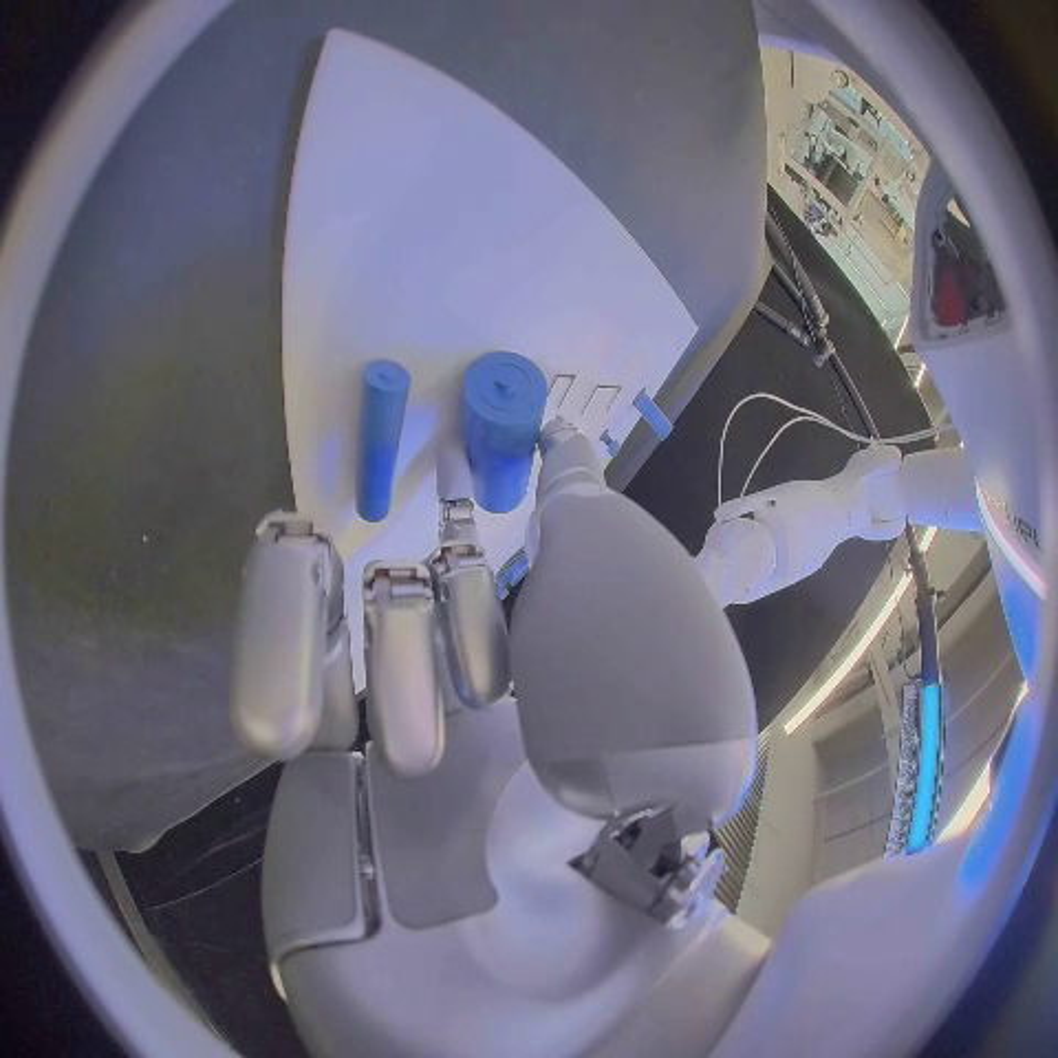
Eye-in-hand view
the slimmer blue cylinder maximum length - 1.9 in
